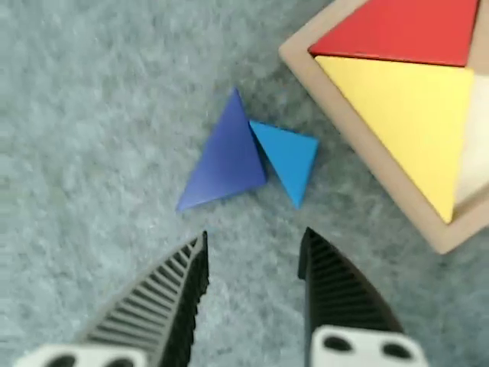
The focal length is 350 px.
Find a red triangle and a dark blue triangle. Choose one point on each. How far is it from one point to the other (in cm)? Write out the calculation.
Red triangle: at (415, 30), depth ≈ 14.6 cm
Dark blue triangle: at (228, 170), depth ≈ 16.2 cm
Difference across the image ≈ 9.8 cm
Depth difference = 16.2 − 14.6 = 1.6 cm
Distance = √(difference across the image² + depth difference²) = √(9.8² + 1.6²) = 9.9 cm
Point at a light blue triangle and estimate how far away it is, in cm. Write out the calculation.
Pixel: (291, 151)
Edges: (272, 165), (317, 140)
Span in pixels = √((317 − 272)² + (165 − 140)²) = 51 px
Physical span ≈ 2.3 cm
Depth = focal length × physical span ÷ span in pixels = 350 × 2.3 ÷ 51 = 15.8 cm
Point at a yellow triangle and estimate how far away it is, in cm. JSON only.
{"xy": [413, 105], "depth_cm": 15.1}
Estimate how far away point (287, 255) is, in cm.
16.8
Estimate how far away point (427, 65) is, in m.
0.15
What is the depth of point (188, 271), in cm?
9.7
